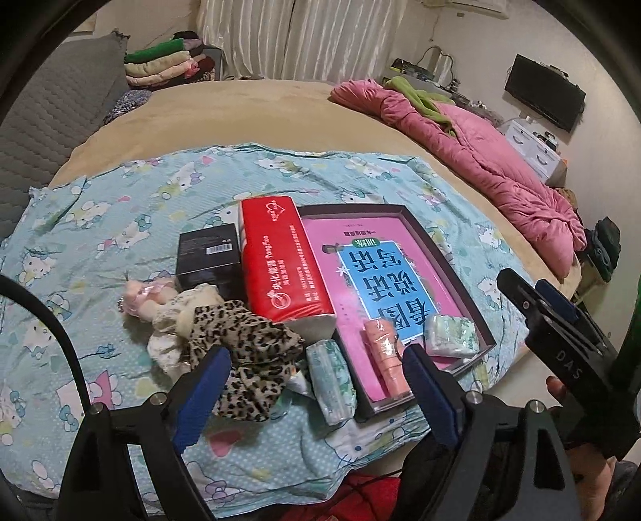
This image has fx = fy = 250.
Operator: How far does the green-white soft packet at (x=450, y=334) lie from the point of view of this shot (centimeters)? Format: JSON
Robot: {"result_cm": 27.8}
Operator: Depth of the black box at (x=208, y=256) from the viewer (centimeters)? Format: JSON
Robot: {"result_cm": 25.2}
Operator: Work out whether the leopard-print cloth at (x=248, y=348) or the red tissue pack at (x=277, y=264) is the more distant one. Format: JSON
Robot: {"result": "red tissue pack"}
Operator: Quick check: how far is the black box at (x=208, y=256) from the leopard-print cloth at (x=248, y=348) (centimeters)? Format: JSON
Robot: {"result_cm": 13.2}
Operator: I need the actual distance from the red tissue pack at (x=277, y=264) to the green-white soft packet at (x=450, y=334), not the on-screen one. Measure in centimeters. Format: JSON
Robot: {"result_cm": 23.0}
Operator: closest to cam between the orange wrapped pack at (x=382, y=356) and the dark tray at (x=431, y=252)? Format: JSON
Robot: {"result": "orange wrapped pack"}
Operator: How far does the spot at pixel (x=282, y=233) lie from the point of view of this shot (centimeters)? Format: JSON
Robot: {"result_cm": 25.7}
